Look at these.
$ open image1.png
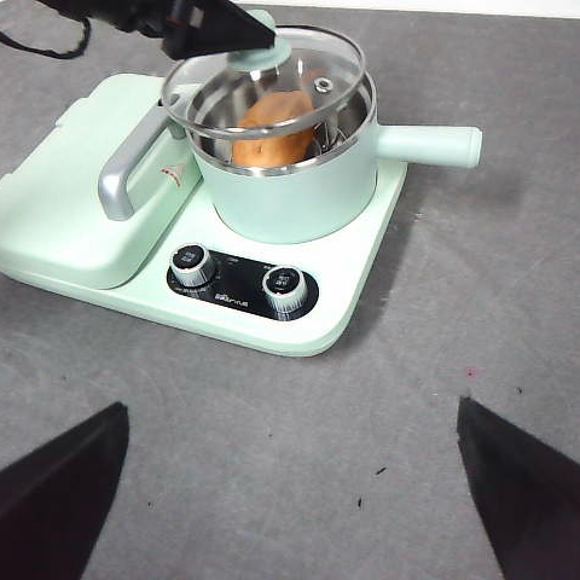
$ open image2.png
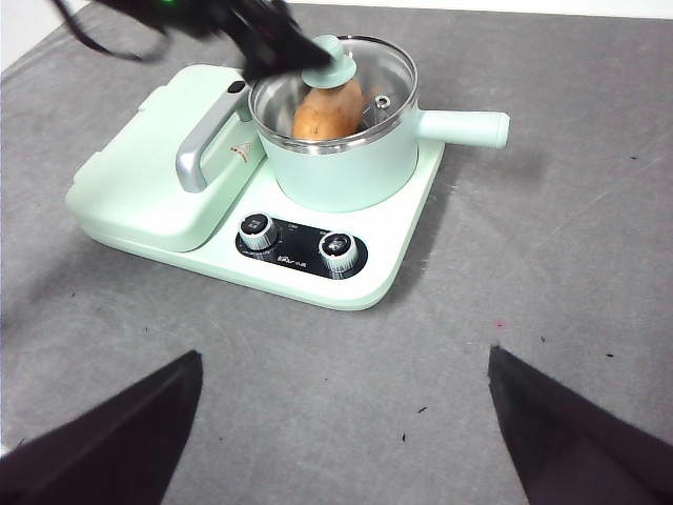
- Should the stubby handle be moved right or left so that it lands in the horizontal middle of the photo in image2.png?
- left
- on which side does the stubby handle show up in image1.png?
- right
